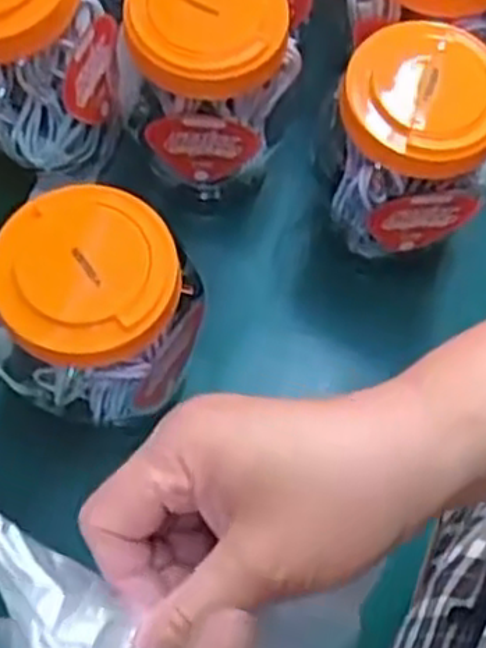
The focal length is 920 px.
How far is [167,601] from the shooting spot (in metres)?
0.297

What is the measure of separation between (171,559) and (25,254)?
0.205 m

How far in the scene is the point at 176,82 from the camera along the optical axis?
52.8 centimetres

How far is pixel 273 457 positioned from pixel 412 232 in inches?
12.92

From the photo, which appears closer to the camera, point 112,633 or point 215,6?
point 112,633

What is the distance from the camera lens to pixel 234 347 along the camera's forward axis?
63.6cm

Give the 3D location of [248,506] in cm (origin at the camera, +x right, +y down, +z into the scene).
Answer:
(0.2, 5.7, 28.5)

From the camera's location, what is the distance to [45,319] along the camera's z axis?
45.9cm

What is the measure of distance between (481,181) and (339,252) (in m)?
0.109

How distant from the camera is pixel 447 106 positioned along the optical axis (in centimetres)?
51.2

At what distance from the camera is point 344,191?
56.7 cm

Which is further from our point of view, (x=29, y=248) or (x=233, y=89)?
(x=233, y=89)

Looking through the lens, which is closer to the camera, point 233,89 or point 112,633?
point 112,633

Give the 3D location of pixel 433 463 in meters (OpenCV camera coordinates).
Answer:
(0.061, 0.044, 0.290)

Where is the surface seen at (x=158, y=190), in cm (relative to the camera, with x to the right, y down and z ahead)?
(-6.0, -9.5, 66.4)

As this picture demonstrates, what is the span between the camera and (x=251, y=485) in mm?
284

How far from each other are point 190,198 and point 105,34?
129mm

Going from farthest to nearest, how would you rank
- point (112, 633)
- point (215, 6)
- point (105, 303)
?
point (215, 6), point (105, 303), point (112, 633)

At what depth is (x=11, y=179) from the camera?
0.692 m

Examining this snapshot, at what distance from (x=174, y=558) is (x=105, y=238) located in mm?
199

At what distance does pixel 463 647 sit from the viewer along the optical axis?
359 mm

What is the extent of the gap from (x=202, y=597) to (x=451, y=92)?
336mm

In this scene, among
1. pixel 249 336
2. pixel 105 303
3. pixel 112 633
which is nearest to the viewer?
pixel 112 633
